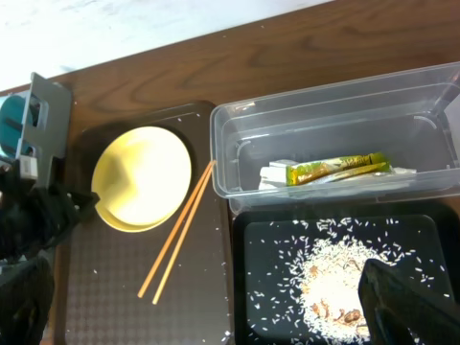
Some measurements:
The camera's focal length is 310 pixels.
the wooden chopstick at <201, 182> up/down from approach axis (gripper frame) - down by 15.6 centimeters
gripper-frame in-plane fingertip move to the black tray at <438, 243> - right by 29.1 centimeters / down by 16.9 centimeters
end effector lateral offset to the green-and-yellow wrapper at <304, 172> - right by 13.8 centimeters
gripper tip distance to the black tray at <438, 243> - 41.4 centimeters
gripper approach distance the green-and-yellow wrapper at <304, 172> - 31.7 centimeters
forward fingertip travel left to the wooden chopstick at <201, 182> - 38.2 centimeters
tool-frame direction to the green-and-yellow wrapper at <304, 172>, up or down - down
